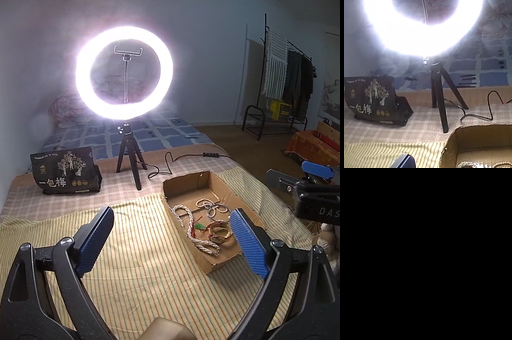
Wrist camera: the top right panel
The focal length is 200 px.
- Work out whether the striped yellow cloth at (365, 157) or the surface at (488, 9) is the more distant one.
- The surface at (488, 9).
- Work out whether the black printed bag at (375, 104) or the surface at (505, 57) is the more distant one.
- The surface at (505, 57).
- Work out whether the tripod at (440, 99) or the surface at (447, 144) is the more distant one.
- The tripod at (440, 99).
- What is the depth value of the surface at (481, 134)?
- 41 cm.
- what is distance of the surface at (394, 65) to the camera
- 113 cm.
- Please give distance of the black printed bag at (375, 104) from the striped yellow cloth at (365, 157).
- 16 cm.
